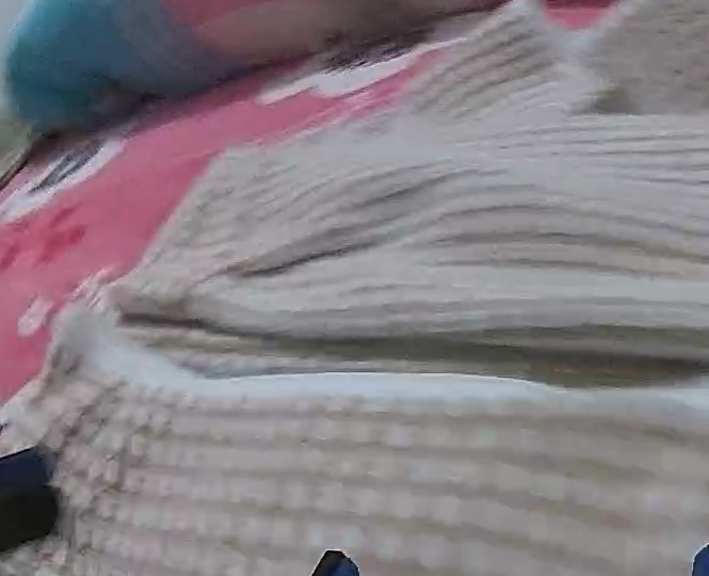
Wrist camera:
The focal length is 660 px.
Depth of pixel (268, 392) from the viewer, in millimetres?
roughly 240 millimetres
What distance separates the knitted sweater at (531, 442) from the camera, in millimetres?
roughly 179 millimetres
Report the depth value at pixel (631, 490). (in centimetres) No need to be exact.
roughly 16 centimetres
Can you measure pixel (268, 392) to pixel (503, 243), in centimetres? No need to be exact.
roughly 10 centimetres
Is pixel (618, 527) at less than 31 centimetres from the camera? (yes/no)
yes
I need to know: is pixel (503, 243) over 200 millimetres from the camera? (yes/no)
yes
